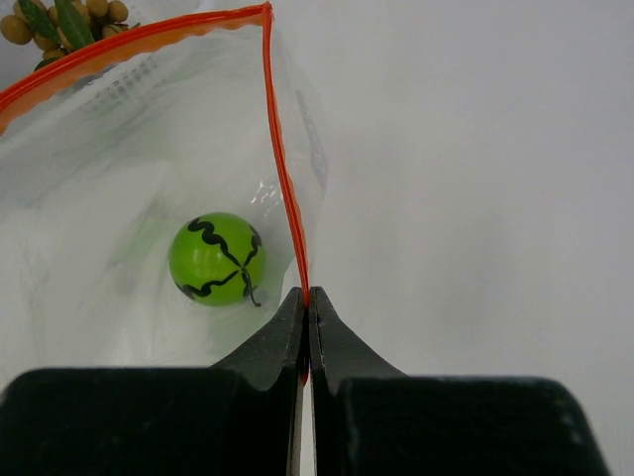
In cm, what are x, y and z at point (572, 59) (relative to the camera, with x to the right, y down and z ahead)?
(29.6, -21.1, 44.4)

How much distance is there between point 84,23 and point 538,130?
487 mm

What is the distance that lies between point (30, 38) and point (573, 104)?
1.970 feet

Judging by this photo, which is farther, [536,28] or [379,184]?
[536,28]

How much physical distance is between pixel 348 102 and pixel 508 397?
45.0 cm

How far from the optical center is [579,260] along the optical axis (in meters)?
0.363

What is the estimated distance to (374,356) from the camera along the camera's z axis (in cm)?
8.5

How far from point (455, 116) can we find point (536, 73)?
112 millimetres

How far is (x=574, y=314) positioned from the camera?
347 mm

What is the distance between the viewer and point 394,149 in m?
0.421

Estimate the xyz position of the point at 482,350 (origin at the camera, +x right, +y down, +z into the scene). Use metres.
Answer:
(0.148, 0.097, 0.343)

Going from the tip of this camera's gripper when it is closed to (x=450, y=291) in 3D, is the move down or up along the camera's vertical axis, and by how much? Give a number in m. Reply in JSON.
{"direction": "down", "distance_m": 0.026}

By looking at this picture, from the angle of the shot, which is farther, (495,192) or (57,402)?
(495,192)

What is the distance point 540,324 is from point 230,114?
0.374m

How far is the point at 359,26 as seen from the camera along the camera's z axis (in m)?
0.488

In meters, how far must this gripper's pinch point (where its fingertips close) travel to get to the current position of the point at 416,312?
0.236

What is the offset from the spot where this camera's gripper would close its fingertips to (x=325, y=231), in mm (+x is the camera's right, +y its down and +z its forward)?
(12, -30, 246)

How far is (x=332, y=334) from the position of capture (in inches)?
3.80

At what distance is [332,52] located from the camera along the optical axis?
0.477 meters

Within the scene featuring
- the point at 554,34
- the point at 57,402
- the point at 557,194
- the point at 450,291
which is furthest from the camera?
the point at 554,34

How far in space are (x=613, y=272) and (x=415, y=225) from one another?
18.6cm

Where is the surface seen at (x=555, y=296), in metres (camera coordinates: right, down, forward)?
(0.219, 0.050, 0.354)

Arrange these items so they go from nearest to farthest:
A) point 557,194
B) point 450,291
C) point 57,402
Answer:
1. point 57,402
2. point 450,291
3. point 557,194

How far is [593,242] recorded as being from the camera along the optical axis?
368 mm

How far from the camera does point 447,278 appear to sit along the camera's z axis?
368 millimetres

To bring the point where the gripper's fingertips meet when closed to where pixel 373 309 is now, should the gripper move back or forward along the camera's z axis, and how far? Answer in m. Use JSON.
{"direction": "forward", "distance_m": 0.215}

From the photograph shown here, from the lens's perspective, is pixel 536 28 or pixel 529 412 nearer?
pixel 529 412
